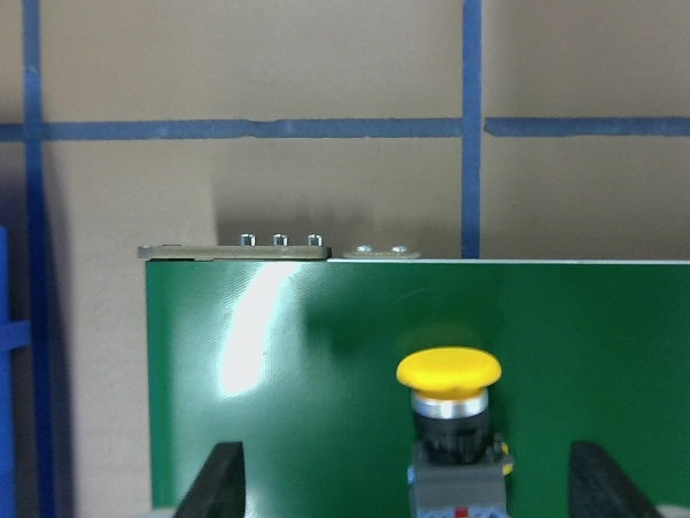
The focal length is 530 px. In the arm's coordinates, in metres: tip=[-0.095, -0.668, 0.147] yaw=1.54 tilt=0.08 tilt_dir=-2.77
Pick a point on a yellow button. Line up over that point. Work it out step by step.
Yellow button: at (442, 373)
Going straight down, the gripper lands at: (404, 388)
Error right in the image ~ 0.016 m
Error up in the image ~ 0.008 m
Image right, in the arm's axes = (cos(yaw), sin(yaw)) = (cos(1.54), sin(1.54)) = (0.031, 1.000)
Image up, in the arm's axes = (-sin(yaw), cos(yaw)) = (-1.000, 0.031)
Move = error right * image right + error up * image up = 0.016 * (0.031, 1.000) + 0.008 * (-1.000, 0.031) = (-0.008, 0.016) m
New position = tip + move = (-0.095, -0.668) + (-0.008, 0.016) = (-0.103, -0.652) m
Length of the move = sqrt((-0.008)**2 + 0.016**2) = 0.018 m
Lined up before moving (within 0.02 m)? 0.018 < 0.02, so yes
